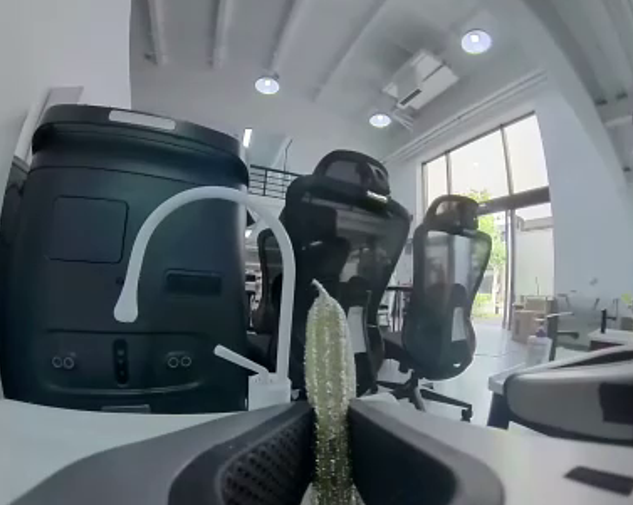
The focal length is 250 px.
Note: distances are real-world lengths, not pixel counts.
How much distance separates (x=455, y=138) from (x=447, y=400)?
6206 mm

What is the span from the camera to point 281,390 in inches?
11.31

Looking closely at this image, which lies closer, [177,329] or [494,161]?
[177,329]

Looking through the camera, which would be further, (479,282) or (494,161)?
(494,161)

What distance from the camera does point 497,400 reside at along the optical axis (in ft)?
1.728

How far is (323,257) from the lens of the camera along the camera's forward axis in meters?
0.773

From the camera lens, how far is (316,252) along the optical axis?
0.758 m

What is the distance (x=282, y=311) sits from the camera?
313 millimetres

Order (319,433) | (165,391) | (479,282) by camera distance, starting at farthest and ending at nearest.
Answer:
(479,282) > (165,391) > (319,433)

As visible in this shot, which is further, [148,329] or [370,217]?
[370,217]

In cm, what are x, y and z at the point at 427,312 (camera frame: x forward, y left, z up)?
(105.0, -49.8, -26.6)

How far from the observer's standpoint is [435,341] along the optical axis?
101.2 cm

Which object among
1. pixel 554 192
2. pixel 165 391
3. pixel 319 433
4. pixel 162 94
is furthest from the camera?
pixel 162 94

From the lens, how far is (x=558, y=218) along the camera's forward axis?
10.557ft

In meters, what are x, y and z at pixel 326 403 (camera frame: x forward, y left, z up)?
(0.089, -0.004, -0.060)

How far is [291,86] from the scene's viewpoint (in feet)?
18.056

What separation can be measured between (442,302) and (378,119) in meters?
6.135

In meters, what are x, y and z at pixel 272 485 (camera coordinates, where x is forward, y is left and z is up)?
(0.065, 0.016, -0.079)

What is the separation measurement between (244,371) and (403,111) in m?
6.960

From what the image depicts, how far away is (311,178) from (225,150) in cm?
25.5

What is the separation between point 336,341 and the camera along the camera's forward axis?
10.1 cm

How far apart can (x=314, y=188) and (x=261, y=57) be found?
579.6cm

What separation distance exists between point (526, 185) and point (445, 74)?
9.332 ft
